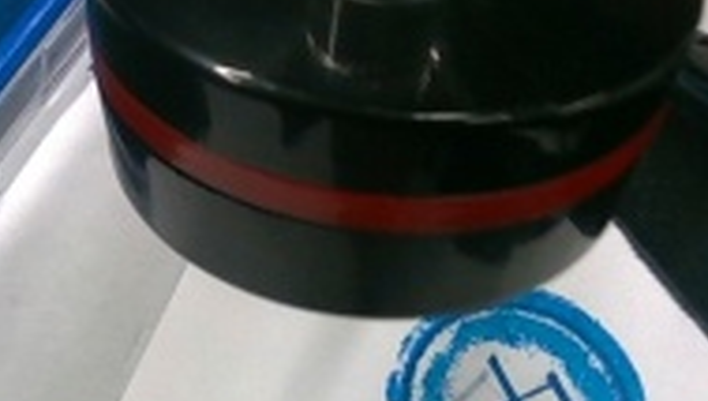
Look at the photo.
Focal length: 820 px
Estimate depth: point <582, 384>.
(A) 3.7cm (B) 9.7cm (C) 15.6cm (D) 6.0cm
(C) 15.6cm
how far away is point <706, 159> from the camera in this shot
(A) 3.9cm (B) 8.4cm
(B) 8.4cm
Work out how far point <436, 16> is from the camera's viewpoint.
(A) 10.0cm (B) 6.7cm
(B) 6.7cm
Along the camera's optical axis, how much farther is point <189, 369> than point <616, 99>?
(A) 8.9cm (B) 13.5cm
(A) 8.9cm
